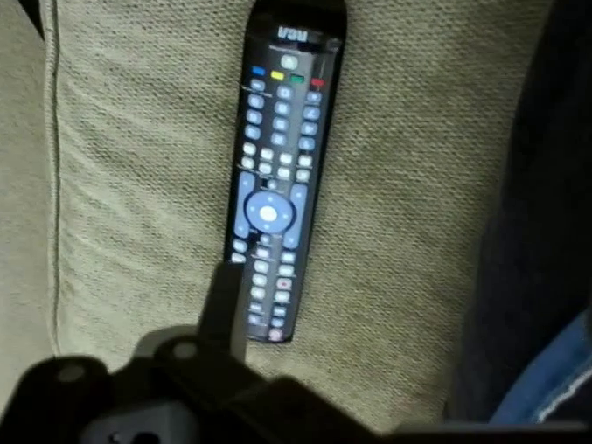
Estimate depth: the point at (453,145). Roughly 31cm.
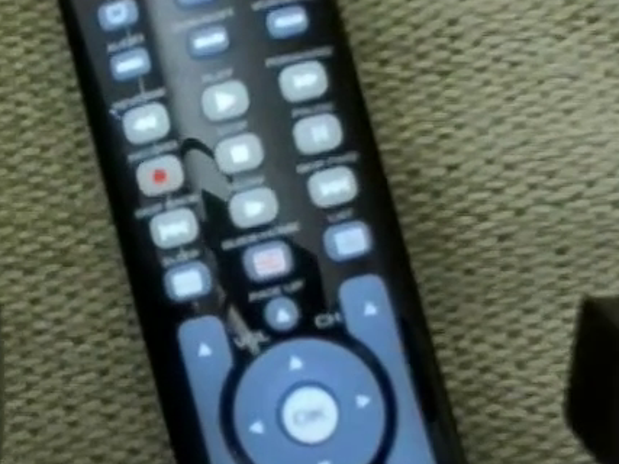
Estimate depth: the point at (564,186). Roughly 20cm.
